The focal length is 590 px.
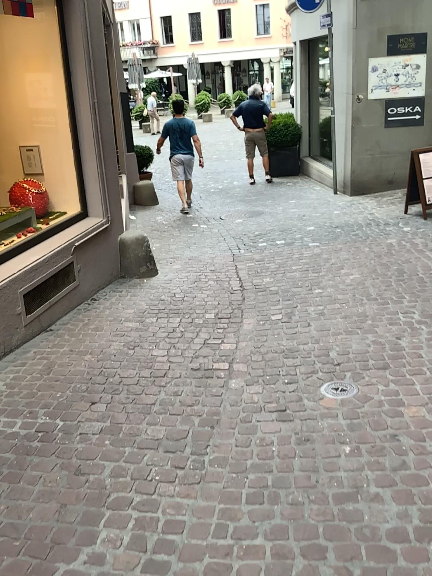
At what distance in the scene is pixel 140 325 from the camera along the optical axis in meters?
4.49

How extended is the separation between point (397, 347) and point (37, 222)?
299cm

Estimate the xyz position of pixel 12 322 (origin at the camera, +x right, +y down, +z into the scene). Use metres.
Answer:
(-1.36, 0.23, 3.96)

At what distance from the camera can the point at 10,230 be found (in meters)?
4.58

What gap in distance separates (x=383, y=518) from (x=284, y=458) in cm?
56

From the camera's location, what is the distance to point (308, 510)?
238 cm

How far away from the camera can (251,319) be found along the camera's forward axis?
14.8ft

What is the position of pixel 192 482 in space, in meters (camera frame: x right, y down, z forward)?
(-0.10, 0.84, 2.61)

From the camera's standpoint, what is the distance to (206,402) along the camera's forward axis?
3308mm

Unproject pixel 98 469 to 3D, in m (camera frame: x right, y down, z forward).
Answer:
(-0.53, 0.82, 2.71)

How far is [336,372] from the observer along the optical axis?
11.7ft

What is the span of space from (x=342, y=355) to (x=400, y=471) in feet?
4.18

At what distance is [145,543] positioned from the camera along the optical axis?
2.26 metres

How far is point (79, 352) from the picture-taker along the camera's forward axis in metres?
3.98

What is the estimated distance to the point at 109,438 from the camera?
9.68 ft

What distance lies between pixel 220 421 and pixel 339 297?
6.71 feet
